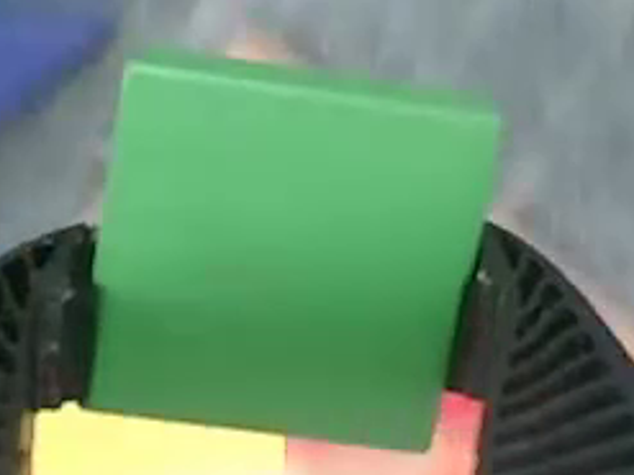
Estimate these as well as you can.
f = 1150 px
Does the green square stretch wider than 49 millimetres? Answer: no
